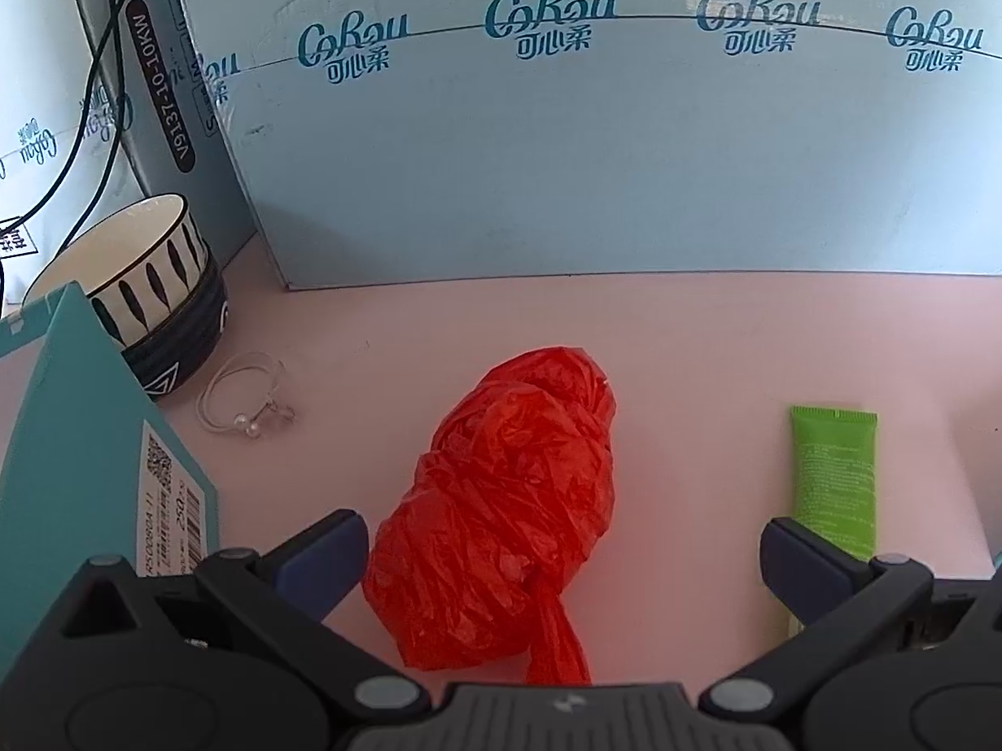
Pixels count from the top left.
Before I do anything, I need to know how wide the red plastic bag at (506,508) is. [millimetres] 60 millimetres
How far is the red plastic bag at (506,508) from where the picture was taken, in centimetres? 16.1 centimetres
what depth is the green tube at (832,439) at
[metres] 0.223 metres
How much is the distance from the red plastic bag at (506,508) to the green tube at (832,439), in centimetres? 13.6 centimetres
